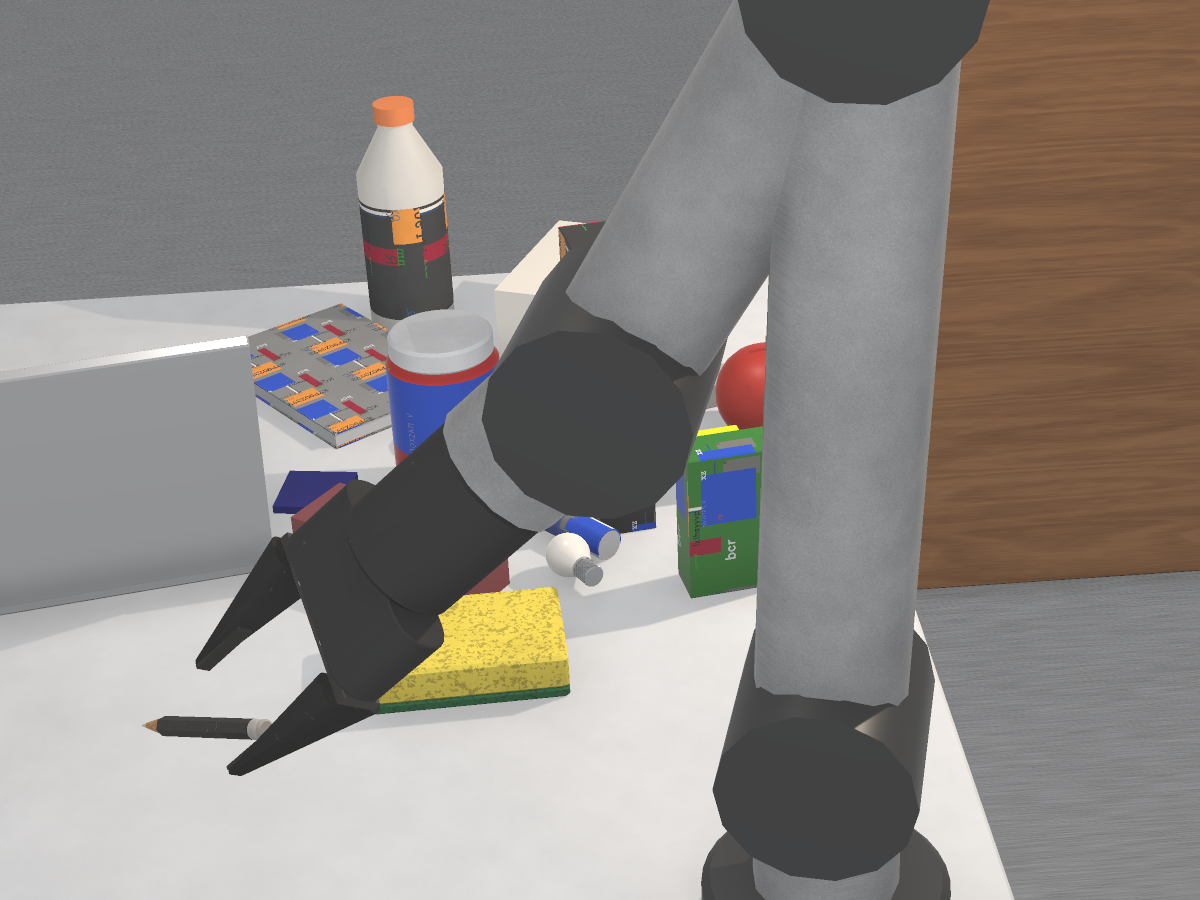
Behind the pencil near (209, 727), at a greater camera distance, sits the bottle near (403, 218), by 52 centimetres.
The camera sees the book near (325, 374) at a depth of 149 centimetres.
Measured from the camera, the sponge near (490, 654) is 115 centimetres away.
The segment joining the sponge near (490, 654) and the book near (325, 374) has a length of 41 centimetres.
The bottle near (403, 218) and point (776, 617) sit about 73 centimetres from each other.
